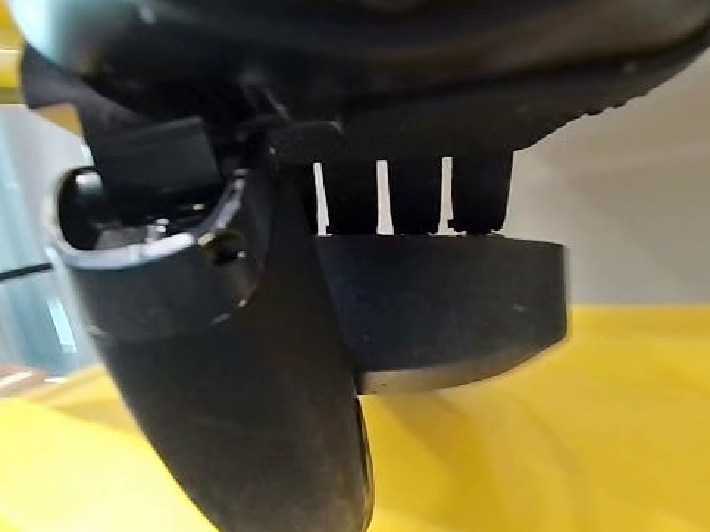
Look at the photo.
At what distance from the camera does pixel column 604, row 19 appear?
50 millimetres
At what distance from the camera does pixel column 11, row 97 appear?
354 millimetres
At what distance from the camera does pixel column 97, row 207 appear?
67 millimetres
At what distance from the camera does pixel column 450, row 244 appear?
96 millimetres
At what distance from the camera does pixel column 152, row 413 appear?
69 millimetres
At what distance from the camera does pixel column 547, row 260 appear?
100 millimetres
